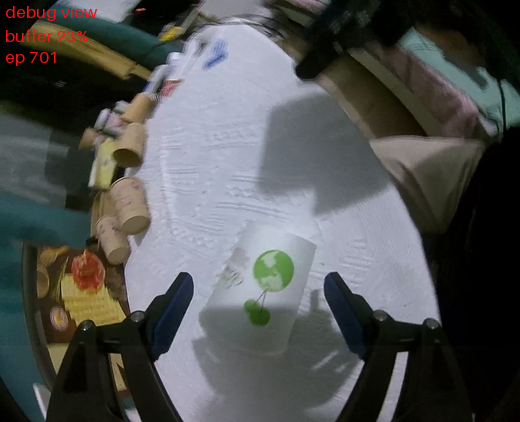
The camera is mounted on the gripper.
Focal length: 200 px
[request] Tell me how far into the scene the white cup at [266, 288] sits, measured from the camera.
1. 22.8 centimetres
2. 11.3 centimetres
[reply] 2. 11.3 centimetres
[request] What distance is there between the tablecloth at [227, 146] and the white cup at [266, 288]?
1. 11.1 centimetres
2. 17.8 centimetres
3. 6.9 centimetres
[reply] 2. 17.8 centimetres
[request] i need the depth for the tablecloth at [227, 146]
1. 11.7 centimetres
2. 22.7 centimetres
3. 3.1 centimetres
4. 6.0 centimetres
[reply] 2. 22.7 centimetres
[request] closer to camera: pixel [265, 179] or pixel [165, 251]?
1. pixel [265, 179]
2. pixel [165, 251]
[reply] 1. pixel [265, 179]
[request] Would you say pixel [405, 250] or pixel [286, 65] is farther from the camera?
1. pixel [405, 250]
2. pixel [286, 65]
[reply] 2. pixel [286, 65]
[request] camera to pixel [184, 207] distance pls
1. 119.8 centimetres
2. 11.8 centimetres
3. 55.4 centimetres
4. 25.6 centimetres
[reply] 4. 25.6 centimetres
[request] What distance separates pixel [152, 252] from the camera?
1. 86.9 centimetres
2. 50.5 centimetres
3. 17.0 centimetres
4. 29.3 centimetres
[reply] 4. 29.3 centimetres
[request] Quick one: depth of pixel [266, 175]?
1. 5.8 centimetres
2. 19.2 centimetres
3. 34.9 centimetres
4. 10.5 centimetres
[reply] 2. 19.2 centimetres
